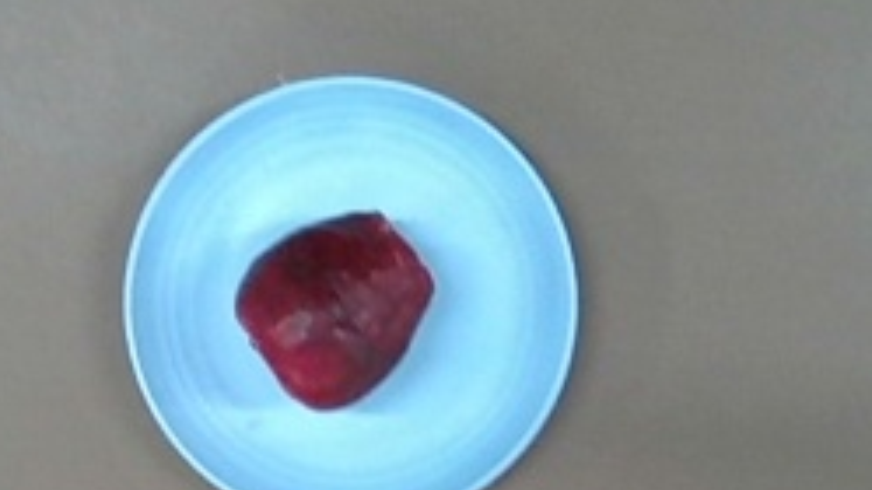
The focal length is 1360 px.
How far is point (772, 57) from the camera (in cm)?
59.2
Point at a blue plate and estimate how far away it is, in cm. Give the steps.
Pixel: (309, 152)
Edge pixels: (124, 304), (576, 304)
Apparent size = 576 - 124 = 452 px
Real size ≈ 20.0 cm
Distance from the camera = focal length · real size / apparent size = 1360 · 20.0 / 452 = 60.2 cm
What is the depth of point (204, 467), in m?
0.62
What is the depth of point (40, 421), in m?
0.64
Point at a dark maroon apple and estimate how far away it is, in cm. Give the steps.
Pixel: (334, 299)
Edge pixels: (263, 359), (415, 252)
Apparent size = √((415 - 263)² + (359 - 252)²) = 186 px
Real size ≈ 7.7 cm
Distance from the camera = focal length · real size / apparent size = 1360 · 7.7 / 186 = 56.3 cm
